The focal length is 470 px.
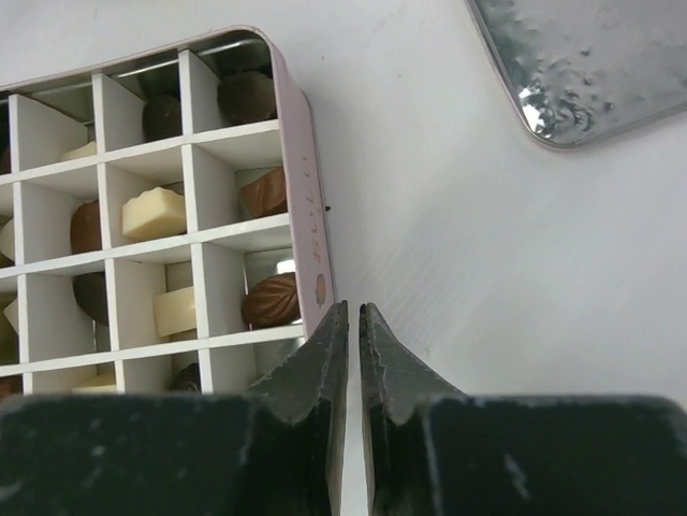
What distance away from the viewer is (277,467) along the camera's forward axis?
0.128 ft

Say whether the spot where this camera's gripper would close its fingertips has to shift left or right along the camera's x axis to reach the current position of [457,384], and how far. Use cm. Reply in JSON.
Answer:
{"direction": "right", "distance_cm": 5.3}

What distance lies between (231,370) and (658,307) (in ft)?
0.649

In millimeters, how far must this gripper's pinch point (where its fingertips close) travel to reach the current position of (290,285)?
78

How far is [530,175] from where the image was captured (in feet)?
0.746

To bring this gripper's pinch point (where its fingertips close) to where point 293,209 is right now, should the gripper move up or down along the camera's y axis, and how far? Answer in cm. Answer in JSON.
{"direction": "up", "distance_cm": 3.7}

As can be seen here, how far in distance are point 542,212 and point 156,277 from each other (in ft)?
0.641

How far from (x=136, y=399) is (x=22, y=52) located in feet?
1.165

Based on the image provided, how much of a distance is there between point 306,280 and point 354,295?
52 mm

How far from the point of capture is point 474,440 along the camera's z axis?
3.2cm

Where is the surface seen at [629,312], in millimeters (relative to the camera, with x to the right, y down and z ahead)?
(134, 25, 211)

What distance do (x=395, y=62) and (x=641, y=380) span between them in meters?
0.198

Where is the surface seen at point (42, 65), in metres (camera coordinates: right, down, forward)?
(-0.189, -0.121, 0.296)

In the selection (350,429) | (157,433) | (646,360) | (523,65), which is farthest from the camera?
(523,65)

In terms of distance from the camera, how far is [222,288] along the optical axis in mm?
215

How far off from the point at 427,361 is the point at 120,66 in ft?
0.664

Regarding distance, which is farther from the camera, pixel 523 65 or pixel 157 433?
pixel 523 65

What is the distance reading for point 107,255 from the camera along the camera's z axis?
0.693 feet

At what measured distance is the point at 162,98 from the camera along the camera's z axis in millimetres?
243

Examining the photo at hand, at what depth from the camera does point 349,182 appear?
246 millimetres

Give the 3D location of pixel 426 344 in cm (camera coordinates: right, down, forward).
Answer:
(4.1, 4.3, 22.8)

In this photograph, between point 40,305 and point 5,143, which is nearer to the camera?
point 40,305

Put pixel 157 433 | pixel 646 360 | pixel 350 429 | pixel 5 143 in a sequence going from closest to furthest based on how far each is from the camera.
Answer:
pixel 157 433, pixel 350 429, pixel 646 360, pixel 5 143

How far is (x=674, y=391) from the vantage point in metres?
0.203

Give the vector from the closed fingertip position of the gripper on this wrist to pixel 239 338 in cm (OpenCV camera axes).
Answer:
(-4.6, 1.6, 4.4)

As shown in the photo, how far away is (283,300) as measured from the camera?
0.220m
